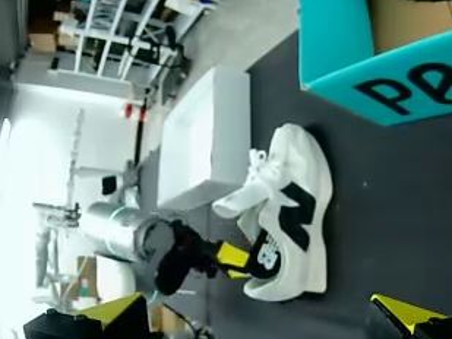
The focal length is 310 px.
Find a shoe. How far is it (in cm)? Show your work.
Pixel: (281, 203)
Opposite edges: (215, 212), (324, 212)
Span in pixels = 324 − 215 = 109 px
Physical span ≈ 16.5 cm
Depth = focal length × physical span ÷ span in pixels = 310 × 16.5 ÷ 109 = 46.9 cm
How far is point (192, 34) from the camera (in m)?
3.603
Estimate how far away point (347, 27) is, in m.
0.380
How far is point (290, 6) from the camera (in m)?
1.936
